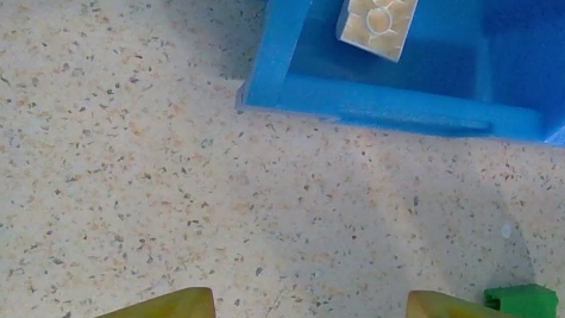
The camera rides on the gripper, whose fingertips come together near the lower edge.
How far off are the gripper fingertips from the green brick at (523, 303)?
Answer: 21.7 centimetres
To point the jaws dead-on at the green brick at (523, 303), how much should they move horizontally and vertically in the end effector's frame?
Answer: right 12.2 centimetres; down 12.6 centimetres
